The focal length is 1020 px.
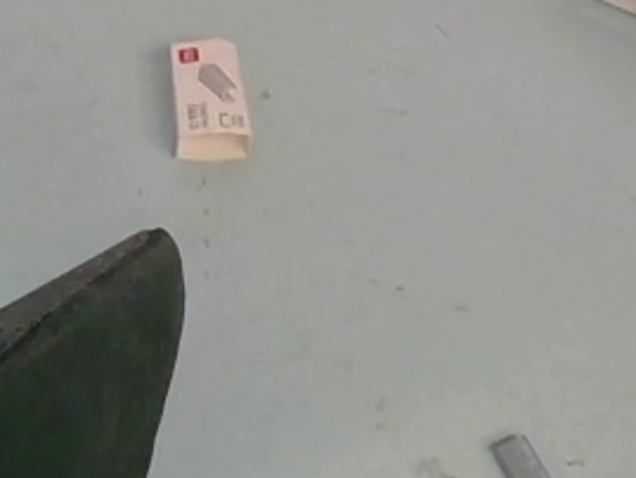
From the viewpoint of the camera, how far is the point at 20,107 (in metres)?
0.452

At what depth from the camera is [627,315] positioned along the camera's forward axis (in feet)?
1.399

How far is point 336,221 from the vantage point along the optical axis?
0.437m

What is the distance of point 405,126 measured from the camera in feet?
1.555

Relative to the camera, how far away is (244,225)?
16.91 inches

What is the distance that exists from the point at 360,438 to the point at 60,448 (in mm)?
275

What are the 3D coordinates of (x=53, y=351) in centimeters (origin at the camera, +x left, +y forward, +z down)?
(2.7, 11.3, 1.1)

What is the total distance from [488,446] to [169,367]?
0.839ft

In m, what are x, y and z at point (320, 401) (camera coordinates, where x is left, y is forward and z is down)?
(-0.003, 0.388, 0.059)

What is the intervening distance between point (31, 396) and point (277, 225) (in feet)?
1.064

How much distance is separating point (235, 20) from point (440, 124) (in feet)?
0.372

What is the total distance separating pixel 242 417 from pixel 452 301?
9.8 cm

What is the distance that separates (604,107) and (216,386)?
0.242m

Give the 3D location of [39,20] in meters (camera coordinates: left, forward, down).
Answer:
(0.125, 0.482, -0.101)

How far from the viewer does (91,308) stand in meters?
0.122

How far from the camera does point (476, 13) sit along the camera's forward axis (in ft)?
1.729

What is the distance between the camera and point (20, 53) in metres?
0.469

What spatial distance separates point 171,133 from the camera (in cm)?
45.4
